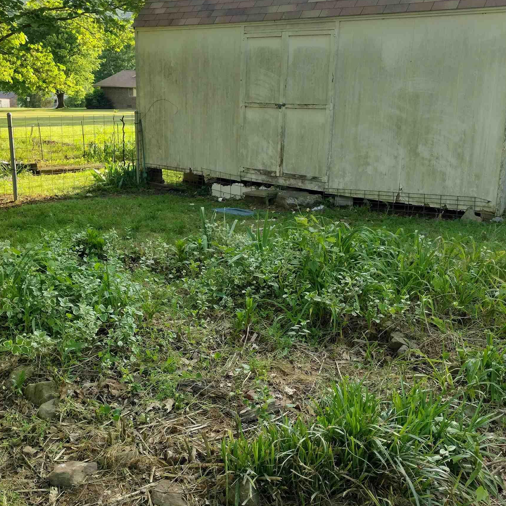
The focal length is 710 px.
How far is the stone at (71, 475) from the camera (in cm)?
279.4
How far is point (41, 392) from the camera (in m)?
3.502
